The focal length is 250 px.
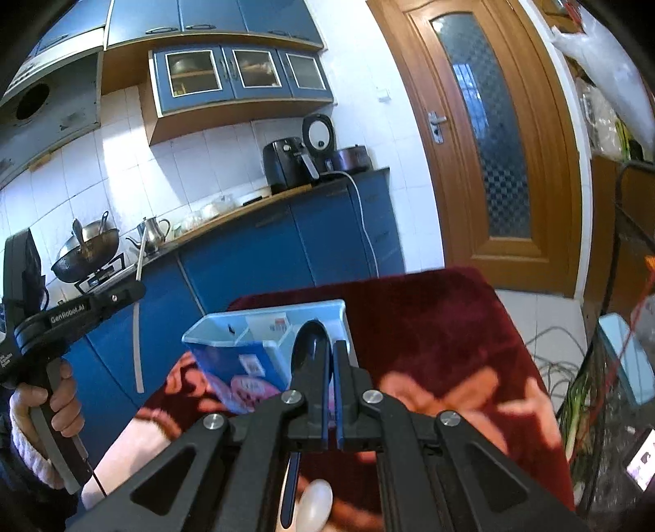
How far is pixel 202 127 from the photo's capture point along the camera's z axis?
1.001m

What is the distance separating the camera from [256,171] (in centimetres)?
133.0

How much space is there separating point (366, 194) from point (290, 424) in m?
1.341

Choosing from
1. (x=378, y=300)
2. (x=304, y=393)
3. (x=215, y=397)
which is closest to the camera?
(x=304, y=393)

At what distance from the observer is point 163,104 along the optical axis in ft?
2.125

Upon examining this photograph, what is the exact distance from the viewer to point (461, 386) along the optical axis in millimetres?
233

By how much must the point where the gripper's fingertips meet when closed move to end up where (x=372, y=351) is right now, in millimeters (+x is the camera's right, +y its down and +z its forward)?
(59, 54, 196)

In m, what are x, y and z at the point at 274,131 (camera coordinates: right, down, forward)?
(-0.346, -0.972, 1.367)

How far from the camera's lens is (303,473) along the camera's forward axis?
18.6 centimetres

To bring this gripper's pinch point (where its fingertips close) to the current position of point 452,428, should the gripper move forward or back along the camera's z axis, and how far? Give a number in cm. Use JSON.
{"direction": "back", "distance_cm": 6.9}

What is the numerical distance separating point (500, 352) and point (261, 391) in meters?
0.272

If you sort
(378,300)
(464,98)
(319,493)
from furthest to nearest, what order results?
(464,98)
(378,300)
(319,493)

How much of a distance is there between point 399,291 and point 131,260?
1.138m

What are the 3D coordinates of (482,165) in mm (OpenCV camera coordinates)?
(787, -605, 1000)

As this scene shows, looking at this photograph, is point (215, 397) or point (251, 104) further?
point (251, 104)

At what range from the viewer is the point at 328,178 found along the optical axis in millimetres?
1213

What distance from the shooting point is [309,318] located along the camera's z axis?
10.22 inches

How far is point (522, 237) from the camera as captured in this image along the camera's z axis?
103.2 cm

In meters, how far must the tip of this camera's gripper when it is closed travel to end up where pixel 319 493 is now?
0.143

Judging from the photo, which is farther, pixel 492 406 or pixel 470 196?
pixel 470 196

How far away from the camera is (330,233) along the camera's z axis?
1.113m

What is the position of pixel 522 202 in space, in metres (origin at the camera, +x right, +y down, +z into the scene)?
(0.996, -0.418, 0.947)

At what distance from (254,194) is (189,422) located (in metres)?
1.019

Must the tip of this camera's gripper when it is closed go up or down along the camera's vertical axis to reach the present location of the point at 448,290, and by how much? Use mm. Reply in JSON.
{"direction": "up", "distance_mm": 25}

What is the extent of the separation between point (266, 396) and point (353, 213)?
111.3cm

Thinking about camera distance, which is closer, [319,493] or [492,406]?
[319,493]

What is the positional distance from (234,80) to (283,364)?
1280 millimetres
